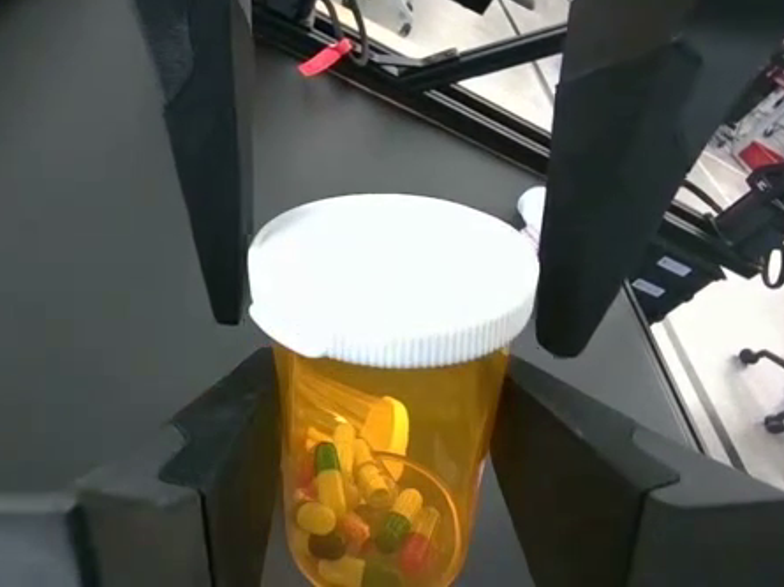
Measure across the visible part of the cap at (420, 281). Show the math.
True size: about 4.2 cm
Opposite edges: (251, 281), (536, 281)
Size in pixels = 536 - 251 = 285 px
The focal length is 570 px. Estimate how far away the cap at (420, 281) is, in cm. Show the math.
Depth = focal length * true size / size in pixels = 570 * 4.2 / 285 = 8.4 cm
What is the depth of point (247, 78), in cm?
9.1
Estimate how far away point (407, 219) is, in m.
0.10
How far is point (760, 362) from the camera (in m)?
2.59
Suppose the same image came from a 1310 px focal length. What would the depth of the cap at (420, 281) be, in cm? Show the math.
Depth = focal length * true size / size in pixels = 1310 * 4.2 / 285 = 19.3 cm
